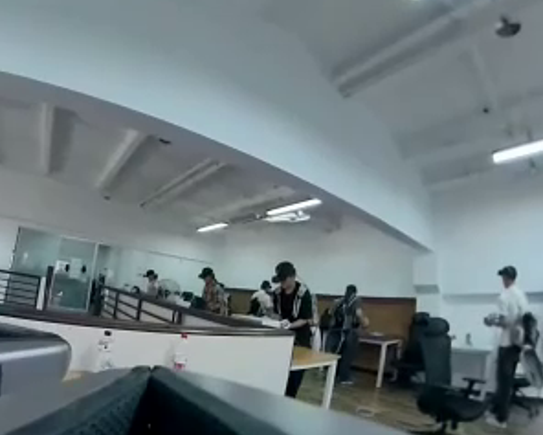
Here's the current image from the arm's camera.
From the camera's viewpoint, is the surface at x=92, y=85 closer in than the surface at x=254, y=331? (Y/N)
Y
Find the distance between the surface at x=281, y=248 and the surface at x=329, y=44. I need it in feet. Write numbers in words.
thirteen feet
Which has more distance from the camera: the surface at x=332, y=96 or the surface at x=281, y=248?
the surface at x=281, y=248
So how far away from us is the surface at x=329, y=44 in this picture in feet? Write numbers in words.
nine feet
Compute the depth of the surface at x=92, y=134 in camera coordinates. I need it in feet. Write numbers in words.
twelve feet
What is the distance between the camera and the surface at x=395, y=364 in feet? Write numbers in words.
fourteen feet
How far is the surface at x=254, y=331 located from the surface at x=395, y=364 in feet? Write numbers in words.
twelve feet
